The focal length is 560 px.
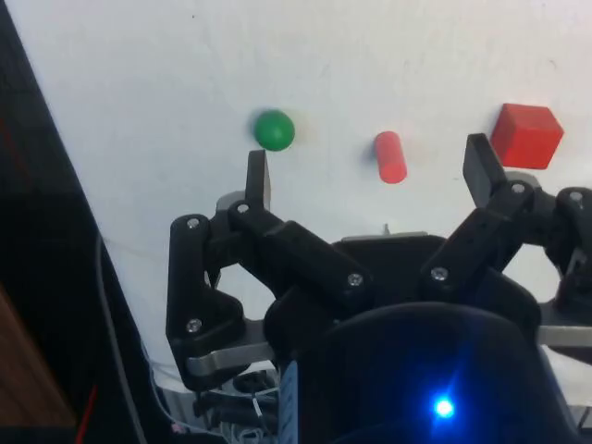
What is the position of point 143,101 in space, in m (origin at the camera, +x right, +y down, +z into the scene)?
(-0.166, -0.141, 0.609)

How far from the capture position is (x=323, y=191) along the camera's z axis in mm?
681

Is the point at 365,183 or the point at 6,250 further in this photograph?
the point at 6,250

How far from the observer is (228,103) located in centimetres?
60.5

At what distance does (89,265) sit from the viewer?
201.0 cm

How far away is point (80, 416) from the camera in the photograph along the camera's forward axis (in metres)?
1.930

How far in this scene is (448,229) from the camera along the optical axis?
0.713 meters

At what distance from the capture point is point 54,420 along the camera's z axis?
1835 millimetres

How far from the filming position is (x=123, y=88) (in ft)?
1.967

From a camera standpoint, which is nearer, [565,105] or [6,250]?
[565,105]

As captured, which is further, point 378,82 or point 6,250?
point 6,250

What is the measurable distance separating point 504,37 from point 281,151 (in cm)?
25.7

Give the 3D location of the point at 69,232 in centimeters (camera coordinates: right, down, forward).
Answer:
(-77.1, 0.2, 191.5)

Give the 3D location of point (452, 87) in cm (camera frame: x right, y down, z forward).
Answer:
(16.1, -15.0, 58.7)

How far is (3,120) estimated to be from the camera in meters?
1.655

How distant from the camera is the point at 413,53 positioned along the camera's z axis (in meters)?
0.562

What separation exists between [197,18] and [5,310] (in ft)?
4.036

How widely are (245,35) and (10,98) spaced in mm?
1312

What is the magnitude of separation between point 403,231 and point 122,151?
35.6 cm

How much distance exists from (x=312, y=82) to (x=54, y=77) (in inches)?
10.66

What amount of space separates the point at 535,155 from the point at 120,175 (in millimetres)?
465

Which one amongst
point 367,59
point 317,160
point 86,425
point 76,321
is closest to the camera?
point 367,59

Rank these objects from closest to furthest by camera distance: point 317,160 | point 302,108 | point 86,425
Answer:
point 302,108 < point 317,160 < point 86,425
